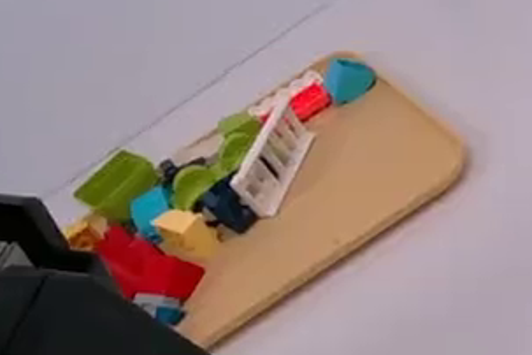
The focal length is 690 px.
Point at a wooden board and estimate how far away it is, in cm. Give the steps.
Pixel: (395, 160)
Edges: (205, 274), (437, 118)
Size in the image = sqrt((437 - 205)**2 + (274 - 118)**2) = 280 px
Real size ~ 21.1 cm
Distance = focal length * real size / size in the image = 690 * 21.1 / 280 = 52.0 cm
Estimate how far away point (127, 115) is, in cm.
76.2
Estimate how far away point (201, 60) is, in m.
0.768
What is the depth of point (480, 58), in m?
0.566
